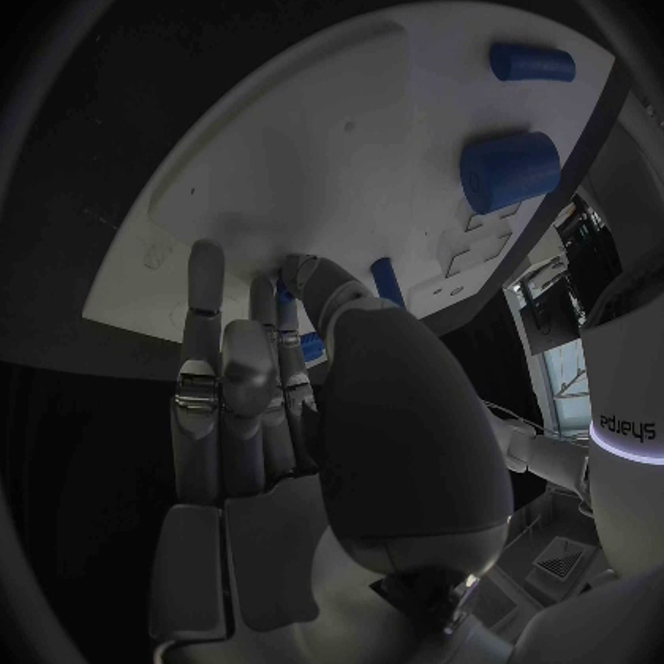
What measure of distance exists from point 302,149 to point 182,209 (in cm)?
5.0

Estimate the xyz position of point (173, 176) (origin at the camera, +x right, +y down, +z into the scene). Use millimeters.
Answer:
(-61, -49, 61)

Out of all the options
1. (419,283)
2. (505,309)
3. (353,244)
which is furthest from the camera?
(505,309)

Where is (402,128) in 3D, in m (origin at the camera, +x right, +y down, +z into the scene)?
(0.028, -0.066, 0.069)

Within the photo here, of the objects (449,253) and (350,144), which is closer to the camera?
(350,144)

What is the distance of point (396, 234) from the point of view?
0.129 m

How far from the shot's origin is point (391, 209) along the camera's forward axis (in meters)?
0.109

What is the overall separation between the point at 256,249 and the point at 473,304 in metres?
0.517

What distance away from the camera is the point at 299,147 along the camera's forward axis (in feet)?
0.220

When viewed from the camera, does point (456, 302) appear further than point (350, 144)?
Yes

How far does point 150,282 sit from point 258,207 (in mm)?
85

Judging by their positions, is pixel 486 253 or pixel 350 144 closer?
pixel 350 144

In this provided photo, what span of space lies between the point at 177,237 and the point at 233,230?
0.083 feet

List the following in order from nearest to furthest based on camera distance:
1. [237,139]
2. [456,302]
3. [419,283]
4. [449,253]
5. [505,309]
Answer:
1. [237,139]
2. [449,253]
3. [419,283]
4. [456,302]
5. [505,309]

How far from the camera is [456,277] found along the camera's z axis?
23.3cm

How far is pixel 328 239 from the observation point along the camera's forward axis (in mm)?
115

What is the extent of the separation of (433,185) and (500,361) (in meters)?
1.514

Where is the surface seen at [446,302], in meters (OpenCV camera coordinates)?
(0.201, -0.043, 0.342)

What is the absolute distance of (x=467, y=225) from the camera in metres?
0.139

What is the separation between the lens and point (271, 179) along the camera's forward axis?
7.4 centimetres

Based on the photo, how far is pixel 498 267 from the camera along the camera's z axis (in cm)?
28.2

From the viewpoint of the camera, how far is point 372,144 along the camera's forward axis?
74 mm

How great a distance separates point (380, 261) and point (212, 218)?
0.360ft
